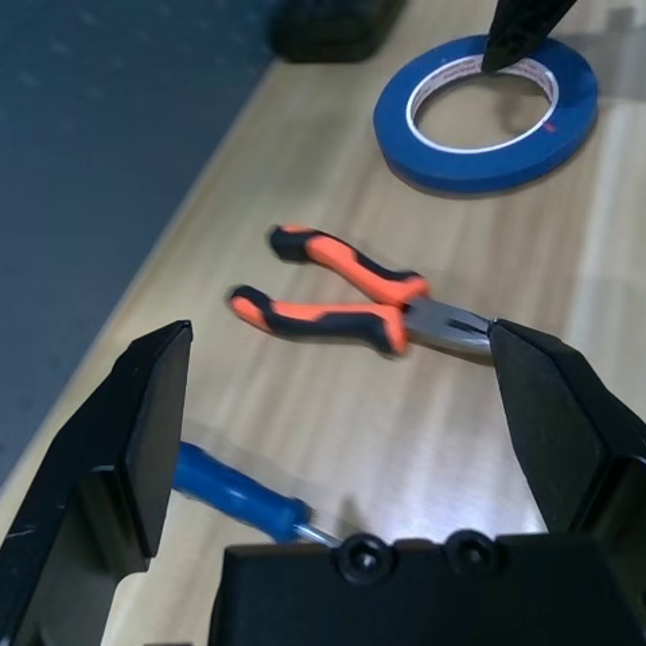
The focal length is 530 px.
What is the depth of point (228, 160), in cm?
37.4
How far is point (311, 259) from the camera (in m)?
0.31
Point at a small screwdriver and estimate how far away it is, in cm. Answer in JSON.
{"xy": [233, 487], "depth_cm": 22.5}
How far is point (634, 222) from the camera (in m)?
0.27
